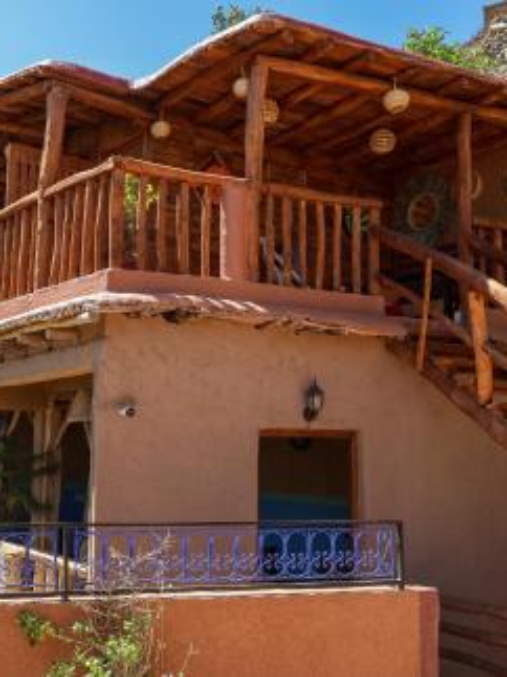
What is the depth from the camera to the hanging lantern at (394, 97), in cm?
850.8
